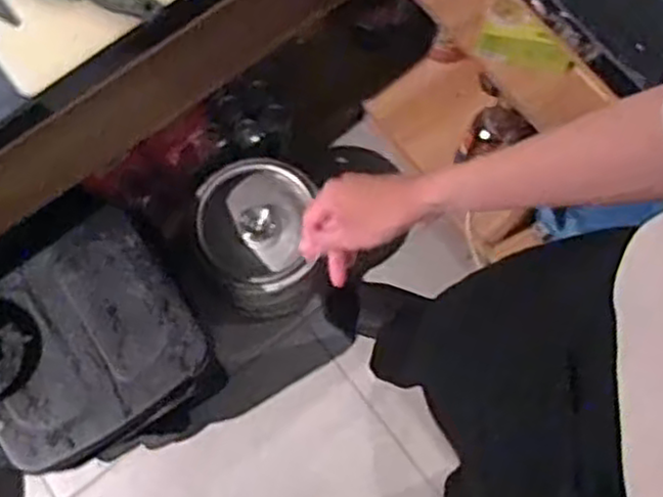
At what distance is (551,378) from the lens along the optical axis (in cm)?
130.2

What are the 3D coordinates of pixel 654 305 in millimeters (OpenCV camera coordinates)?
(150, 27, 364)

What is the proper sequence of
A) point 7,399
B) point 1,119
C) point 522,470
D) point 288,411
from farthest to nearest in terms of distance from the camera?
point 288,411 → point 522,470 → point 7,399 → point 1,119

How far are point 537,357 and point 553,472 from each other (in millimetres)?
190

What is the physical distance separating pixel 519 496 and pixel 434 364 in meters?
0.253

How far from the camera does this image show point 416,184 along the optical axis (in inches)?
24.41

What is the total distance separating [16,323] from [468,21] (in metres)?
0.745

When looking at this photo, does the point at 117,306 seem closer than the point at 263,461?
Yes

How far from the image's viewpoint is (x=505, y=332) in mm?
1329

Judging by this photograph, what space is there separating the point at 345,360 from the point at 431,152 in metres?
0.456

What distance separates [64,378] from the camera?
3.316ft

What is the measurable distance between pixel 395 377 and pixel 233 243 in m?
0.361

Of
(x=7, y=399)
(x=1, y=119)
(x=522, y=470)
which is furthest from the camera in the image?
(x=522, y=470)

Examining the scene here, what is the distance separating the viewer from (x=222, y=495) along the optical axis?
54.31 inches

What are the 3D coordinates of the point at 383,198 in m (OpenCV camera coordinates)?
(0.043, -0.042, 0.641)

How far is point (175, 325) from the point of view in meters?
1.044

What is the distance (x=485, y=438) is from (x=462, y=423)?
0.141 feet

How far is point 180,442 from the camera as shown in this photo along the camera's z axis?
137.2 centimetres

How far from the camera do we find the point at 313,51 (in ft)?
4.862

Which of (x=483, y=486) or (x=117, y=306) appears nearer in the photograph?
(x=117, y=306)

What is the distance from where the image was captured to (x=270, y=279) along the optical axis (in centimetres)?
121.9

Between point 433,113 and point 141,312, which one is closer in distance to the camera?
point 141,312

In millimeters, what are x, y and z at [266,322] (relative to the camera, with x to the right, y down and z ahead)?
(-126, 142, 1425)
